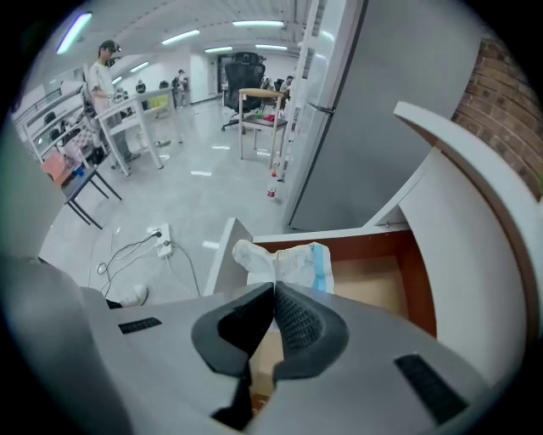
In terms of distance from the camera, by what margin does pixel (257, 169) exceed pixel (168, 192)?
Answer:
roughly 15.1 inches
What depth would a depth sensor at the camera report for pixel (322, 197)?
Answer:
roughly 27.4 inches
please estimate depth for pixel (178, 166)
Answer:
roughly 51.7 inches
